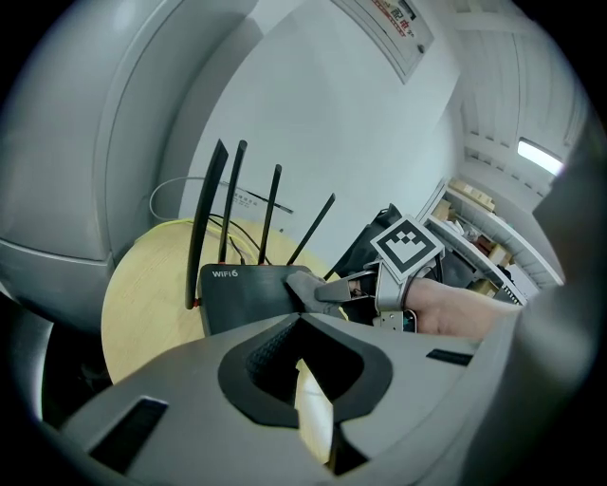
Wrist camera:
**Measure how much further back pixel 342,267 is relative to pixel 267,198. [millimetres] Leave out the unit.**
494

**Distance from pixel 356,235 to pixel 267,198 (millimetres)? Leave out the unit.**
591

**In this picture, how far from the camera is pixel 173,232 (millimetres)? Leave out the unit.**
249

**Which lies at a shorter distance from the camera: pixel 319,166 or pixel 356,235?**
pixel 319,166

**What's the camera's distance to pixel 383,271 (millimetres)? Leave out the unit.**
152

